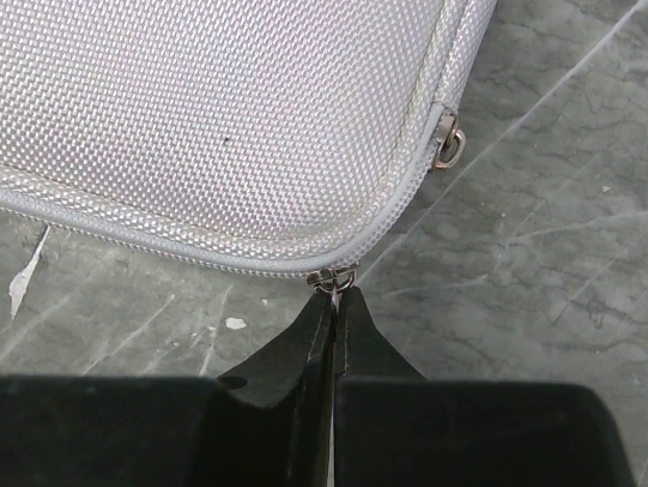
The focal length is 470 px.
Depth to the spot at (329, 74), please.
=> approximately 14.6 cm
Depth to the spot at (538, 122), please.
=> approximately 19.7 cm
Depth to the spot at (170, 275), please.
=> approximately 20.0 cm
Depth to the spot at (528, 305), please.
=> approximately 20.3 cm
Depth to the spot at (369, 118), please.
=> approximately 14.6 cm
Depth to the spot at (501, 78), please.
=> approximately 19.5 cm
